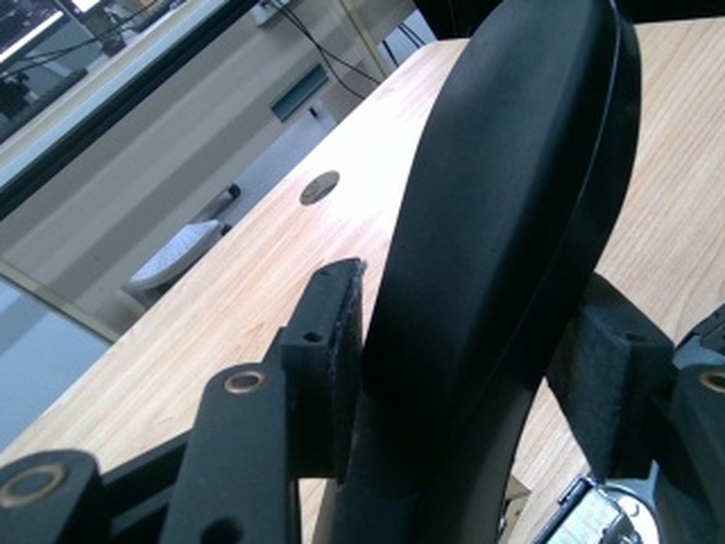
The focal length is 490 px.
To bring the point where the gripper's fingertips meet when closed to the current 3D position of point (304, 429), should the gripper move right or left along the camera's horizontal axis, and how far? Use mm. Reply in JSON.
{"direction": "left", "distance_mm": 27}

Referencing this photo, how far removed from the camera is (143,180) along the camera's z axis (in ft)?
4.608

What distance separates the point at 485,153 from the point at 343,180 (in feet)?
1.400

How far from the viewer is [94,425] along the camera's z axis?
457 mm

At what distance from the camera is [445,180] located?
0.269 feet

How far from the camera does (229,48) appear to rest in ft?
4.636

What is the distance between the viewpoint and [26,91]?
5.146 feet

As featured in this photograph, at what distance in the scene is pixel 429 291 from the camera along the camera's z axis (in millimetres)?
80

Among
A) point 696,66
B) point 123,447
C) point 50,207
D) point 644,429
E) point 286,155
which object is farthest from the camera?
point 286,155

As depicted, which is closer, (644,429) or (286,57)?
(644,429)

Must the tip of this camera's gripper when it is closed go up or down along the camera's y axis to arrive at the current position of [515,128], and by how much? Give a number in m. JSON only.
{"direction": "up", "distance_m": 0.029}

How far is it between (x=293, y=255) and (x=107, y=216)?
112.3cm

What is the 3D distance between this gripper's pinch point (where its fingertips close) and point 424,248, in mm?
33

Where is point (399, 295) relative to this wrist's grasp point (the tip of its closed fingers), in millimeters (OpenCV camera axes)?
(-12, -3, -27)

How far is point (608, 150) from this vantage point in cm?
7.0

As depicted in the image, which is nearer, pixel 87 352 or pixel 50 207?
pixel 50 207

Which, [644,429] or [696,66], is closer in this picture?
[644,429]

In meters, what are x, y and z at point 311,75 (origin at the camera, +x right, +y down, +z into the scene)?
(-0.156, -0.614, 1.552)

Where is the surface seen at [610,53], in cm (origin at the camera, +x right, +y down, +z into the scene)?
(3.6, -3.2, 6.8)

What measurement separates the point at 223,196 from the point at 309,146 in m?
0.453

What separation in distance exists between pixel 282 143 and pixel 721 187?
223.1 centimetres

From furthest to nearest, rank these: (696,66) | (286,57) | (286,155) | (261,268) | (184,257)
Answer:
(286,155)
(184,257)
(286,57)
(261,268)
(696,66)

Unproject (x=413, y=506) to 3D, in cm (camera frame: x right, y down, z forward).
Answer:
(0.8, 3.6, 7.6)

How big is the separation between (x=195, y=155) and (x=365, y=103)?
1.009 m

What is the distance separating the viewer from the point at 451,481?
0.253ft

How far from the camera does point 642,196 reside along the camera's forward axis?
27.6 cm
